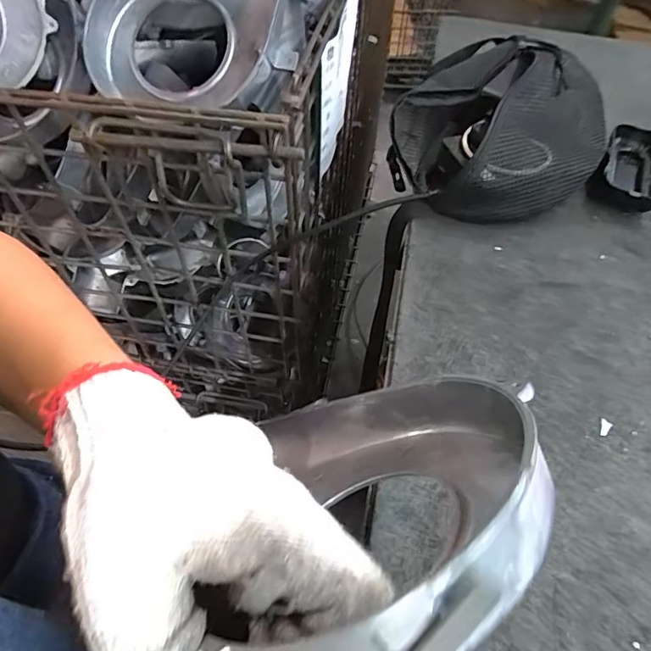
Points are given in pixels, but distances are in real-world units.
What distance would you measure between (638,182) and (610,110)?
0.128 m

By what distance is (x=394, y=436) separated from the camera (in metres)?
0.270

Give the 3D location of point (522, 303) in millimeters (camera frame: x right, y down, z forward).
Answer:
(157, -17, 391)

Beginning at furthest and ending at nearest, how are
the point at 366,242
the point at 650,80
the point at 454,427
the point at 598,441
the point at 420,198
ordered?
the point at 366,242
the point at 650,80
the point at 420,198
the point at 598,441
the point at 454,427

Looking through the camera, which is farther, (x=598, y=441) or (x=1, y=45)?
(x=1, y=45)

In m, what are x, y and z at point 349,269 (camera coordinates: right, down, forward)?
(0.063, -0.146, 1.287)

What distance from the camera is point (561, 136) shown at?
1.557ft

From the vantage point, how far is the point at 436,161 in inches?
18.23

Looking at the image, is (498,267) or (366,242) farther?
(366,242)

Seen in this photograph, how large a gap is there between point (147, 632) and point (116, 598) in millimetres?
13

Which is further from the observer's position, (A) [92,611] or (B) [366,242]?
(B) [366,242]

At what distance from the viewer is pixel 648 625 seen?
0.271m

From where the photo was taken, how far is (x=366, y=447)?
0.915 feet

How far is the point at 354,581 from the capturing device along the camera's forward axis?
136 mm

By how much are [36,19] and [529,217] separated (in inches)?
18.40

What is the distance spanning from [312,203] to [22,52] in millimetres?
308

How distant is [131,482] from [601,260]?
410 millimetres

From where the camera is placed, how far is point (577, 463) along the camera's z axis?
0.322 m

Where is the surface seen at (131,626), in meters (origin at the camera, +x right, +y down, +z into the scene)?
(-0.056, 0.087, 0.142)

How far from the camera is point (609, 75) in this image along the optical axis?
1.918 feet

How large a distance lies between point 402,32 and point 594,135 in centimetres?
178.3

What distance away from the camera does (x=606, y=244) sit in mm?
429

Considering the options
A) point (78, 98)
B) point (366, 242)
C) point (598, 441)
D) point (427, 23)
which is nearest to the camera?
point (598, 441)
